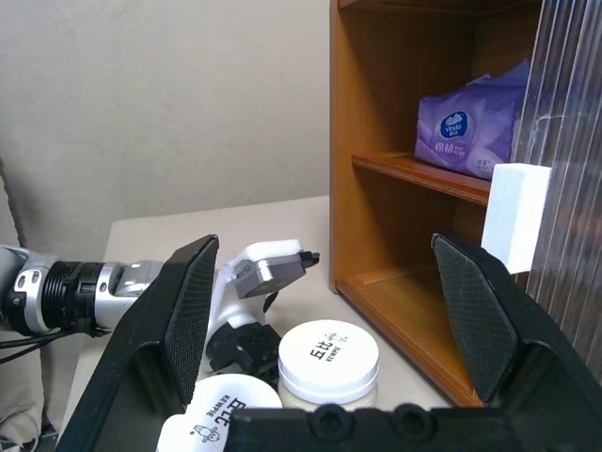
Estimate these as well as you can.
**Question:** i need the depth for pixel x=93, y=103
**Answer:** approximately 76.1 cm

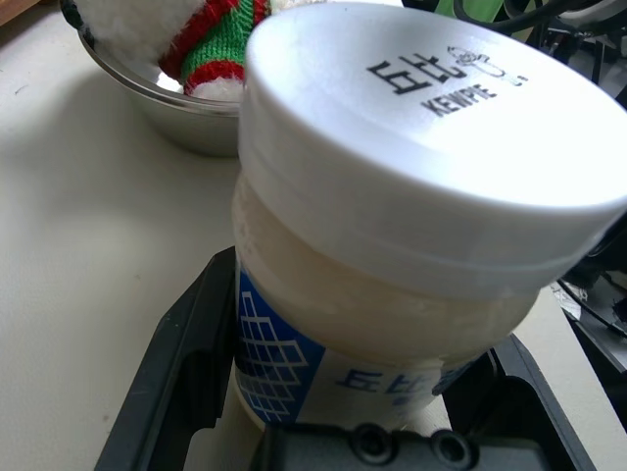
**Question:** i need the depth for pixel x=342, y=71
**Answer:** approximately 5.7 cm

